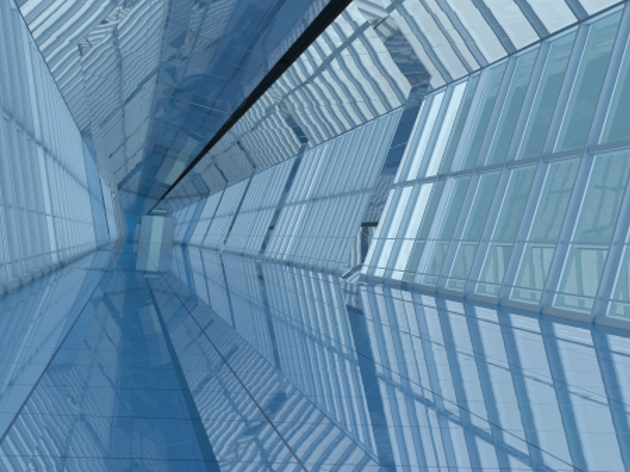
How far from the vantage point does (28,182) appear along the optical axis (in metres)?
20.3

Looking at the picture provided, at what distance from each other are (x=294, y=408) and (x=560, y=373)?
9.93 ft

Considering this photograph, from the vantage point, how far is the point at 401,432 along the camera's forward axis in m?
5.40

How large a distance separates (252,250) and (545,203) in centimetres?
2629

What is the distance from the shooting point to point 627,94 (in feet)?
117

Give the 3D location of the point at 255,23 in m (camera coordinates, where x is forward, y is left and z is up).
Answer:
(17.41, 0.90, 2.98)

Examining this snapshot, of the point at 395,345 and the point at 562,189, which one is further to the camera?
the point at 562,189

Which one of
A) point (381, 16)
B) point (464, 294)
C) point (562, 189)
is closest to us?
point (381, 16)

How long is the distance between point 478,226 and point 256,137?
24.8 ft

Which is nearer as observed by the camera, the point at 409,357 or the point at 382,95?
the point at 409,357

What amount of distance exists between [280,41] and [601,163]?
1848 cm

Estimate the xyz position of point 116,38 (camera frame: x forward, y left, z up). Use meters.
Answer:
(22.53, 3.72, 3.57)

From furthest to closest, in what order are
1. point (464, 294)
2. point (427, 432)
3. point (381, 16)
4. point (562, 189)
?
point (562, 189)
point (464, 294)
point (381, 16)
point (427, 432)

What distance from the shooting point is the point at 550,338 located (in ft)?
39.5

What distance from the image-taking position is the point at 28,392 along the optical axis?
236 inches

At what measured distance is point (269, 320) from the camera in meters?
12.3

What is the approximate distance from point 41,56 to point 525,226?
10.8 metres

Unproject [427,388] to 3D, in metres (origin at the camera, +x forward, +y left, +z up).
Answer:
(7.08, -0.63, -0.78)

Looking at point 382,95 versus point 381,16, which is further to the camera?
point 382,95

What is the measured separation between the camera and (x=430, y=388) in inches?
279

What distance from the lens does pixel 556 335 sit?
12529mm

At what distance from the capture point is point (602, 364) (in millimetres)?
9324

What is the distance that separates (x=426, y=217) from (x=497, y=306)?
24.1m
